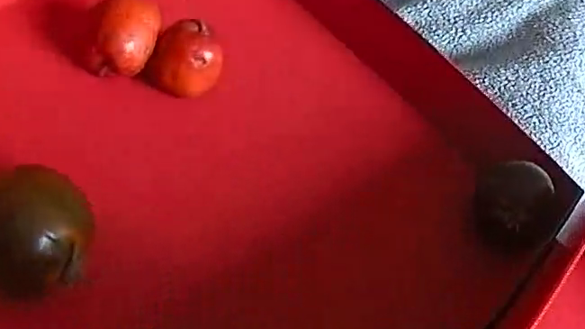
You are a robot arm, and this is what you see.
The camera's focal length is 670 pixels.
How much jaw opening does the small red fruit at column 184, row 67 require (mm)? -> 28 mm wide.
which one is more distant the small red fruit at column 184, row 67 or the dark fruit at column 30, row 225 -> The small red fruit is further.
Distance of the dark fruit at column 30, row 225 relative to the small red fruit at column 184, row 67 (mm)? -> Roughly 102 mm.
